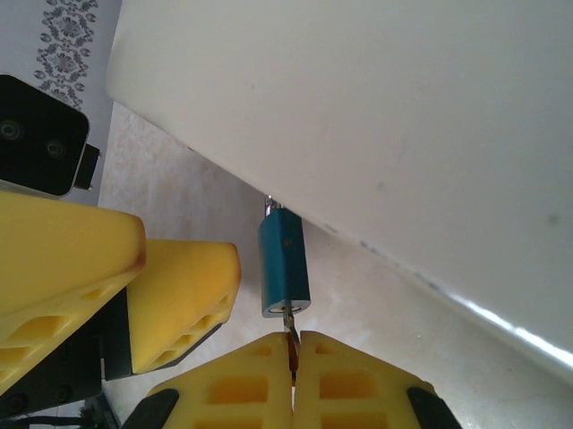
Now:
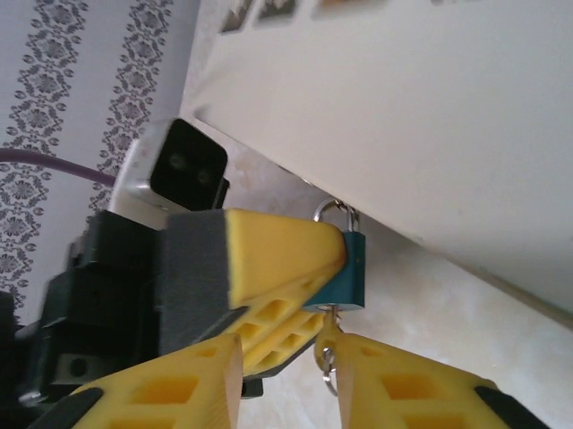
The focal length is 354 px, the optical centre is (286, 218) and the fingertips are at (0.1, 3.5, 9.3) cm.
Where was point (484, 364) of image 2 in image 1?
[408, 334]
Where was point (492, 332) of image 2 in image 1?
[418, 301]
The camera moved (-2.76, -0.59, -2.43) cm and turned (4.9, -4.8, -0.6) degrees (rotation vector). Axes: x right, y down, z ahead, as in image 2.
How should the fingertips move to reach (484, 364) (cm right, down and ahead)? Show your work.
Match in image 1: (408, 334)
Lens distortion: small
With the camera's turn undone = (408, 334) rotated by (-4.9, 4.8, 0.6) degrees = (446, 375)
Disparity in x = 446 - 484 = -38 px
Pixels from centre = 446 - 286 = 160 px
Depth = (focal length · move right - pixels from centre · move ahead) / disparity = (354 · (-2.76) - 160 · (-2.43)) / (-38) = (-977.04 - (-388.8)) / (-38) = -588.24 / (-38) = 15.5 cm
Right of the camera ≈ 8.8 cm
Down from the camera ≈ 6.5 cm
Offset = (right, down, depth) - fingertips = (8.8, 6.5, 15.5) - (0.1, 3.5, 9.3) = (8.7, 3.0, 6.2) cm
Between the fingers? no
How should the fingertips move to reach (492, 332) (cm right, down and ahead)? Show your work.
Match in image 1: (418, 301)
Lens distortion: small, but there's too little parallax to triangulate reliably
Depth by eye ≈ 14.5 cm
Right of the camera ≈ 8.6 cm
Down from the camera ≈ 4.8 cm
Offset = (right, down, depth) - fingertips = (8.6, 4.8, 14.5) - (0.1, 3.5, 9.3) = (8.5, 1.3, 5.2) cm
Between the fingers? no
